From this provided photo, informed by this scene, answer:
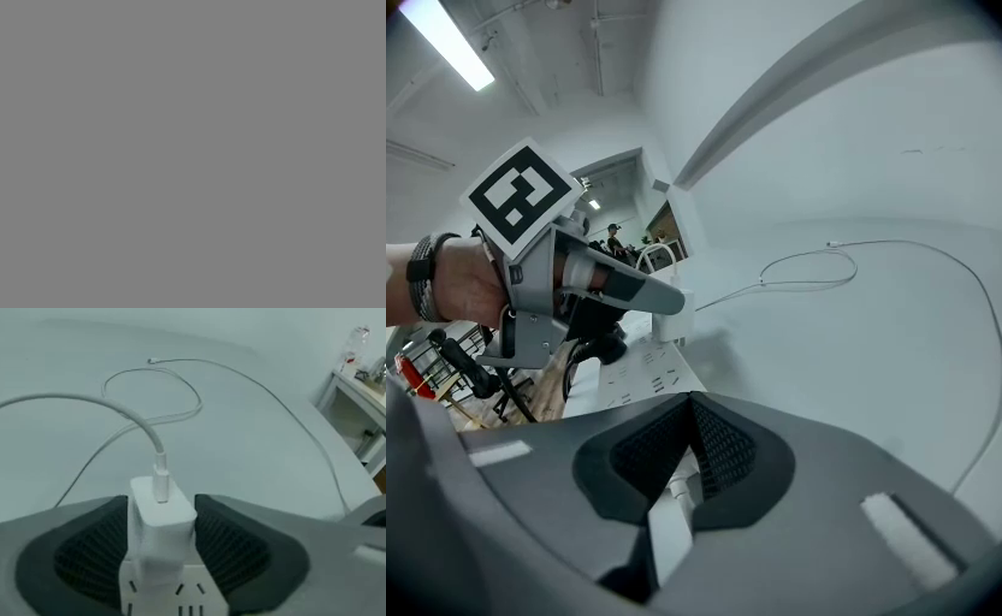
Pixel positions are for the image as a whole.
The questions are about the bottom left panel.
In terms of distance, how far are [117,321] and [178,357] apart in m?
0.55

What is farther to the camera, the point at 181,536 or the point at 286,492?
the point at 286,492

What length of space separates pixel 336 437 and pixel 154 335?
659 mm

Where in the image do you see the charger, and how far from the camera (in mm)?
(162, 529), 92 mm

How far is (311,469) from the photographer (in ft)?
0.90

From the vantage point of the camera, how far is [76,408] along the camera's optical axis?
0.23 m

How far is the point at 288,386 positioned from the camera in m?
0.51

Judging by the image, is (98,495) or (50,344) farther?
(50,344)

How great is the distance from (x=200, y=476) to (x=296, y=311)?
998 mm

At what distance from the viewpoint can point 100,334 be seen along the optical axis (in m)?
0.48

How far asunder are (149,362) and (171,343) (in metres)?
0.24

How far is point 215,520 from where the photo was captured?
90 millimetres

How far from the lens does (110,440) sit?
0.21 m

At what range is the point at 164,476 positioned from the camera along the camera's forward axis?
0.323 feet

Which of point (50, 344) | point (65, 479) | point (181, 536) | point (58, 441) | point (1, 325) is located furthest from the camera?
point (1, 325)

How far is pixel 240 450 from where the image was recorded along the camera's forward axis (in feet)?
0.86

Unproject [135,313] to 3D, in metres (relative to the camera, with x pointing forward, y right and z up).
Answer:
(0.671, -0.259, 0.691)

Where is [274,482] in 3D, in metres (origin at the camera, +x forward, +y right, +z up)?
(0.239, 0.101, -0.028)
